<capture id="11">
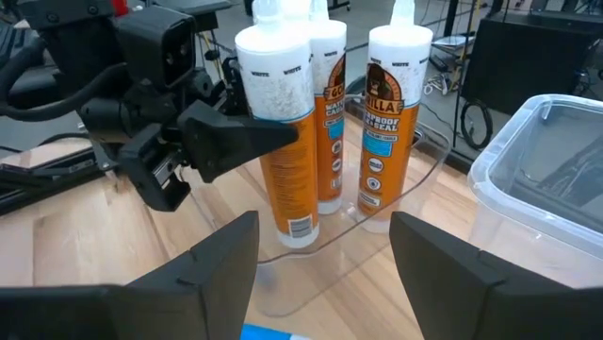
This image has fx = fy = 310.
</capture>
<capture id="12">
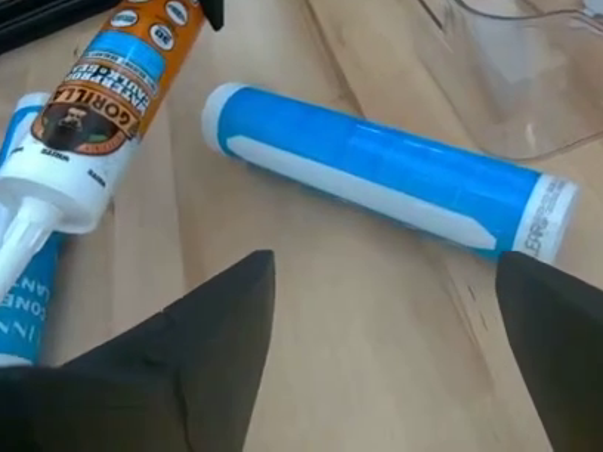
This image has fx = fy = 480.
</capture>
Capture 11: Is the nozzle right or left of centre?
right

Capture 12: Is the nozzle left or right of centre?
left

